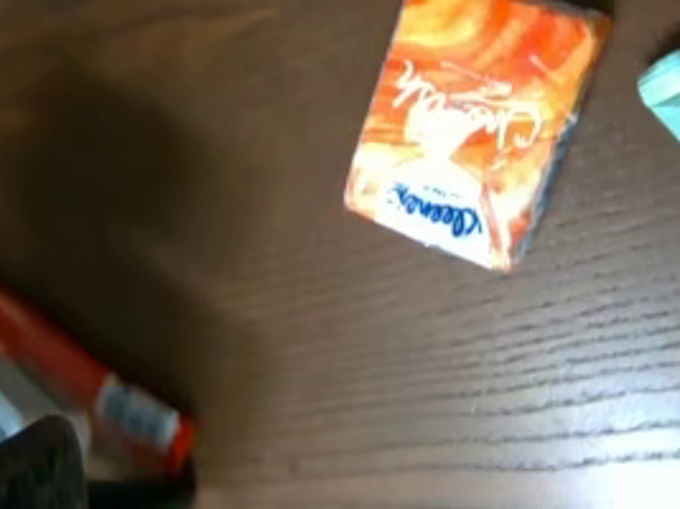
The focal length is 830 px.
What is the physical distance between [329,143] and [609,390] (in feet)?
0.38

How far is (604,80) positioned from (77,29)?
0.19 metres

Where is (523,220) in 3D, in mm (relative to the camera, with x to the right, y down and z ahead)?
(50, -9, 219)

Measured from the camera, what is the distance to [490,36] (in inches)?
8.14

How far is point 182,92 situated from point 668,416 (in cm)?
19.2

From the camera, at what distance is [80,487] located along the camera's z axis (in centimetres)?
9.8

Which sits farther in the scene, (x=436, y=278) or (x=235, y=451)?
(x=235, y=451)

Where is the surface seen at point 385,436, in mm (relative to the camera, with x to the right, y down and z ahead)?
(16, 62, 289)

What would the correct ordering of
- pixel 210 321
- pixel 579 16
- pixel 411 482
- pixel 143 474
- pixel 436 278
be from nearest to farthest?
pixel 579 16 < pixel 436 278 < pixel 411 482 < pixel 210 321 < pixel 143 474

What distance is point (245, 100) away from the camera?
282mm

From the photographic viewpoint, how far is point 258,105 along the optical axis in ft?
0.92

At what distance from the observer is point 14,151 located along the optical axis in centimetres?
33.8

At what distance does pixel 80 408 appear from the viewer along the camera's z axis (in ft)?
1.11

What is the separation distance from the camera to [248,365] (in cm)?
30.9

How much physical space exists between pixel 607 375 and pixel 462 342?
0.152 feet

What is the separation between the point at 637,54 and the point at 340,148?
0.323 ft

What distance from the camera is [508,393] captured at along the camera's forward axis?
0.864ft

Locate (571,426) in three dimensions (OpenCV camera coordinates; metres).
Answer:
(0.072, 0.053, 0.256)

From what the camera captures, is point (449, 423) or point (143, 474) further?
point (143, 474)

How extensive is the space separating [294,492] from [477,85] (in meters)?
0.17

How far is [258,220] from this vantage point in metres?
0.29

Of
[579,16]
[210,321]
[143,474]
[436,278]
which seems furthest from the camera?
[143,474]

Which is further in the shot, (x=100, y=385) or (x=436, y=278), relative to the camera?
(x=100, y=385)
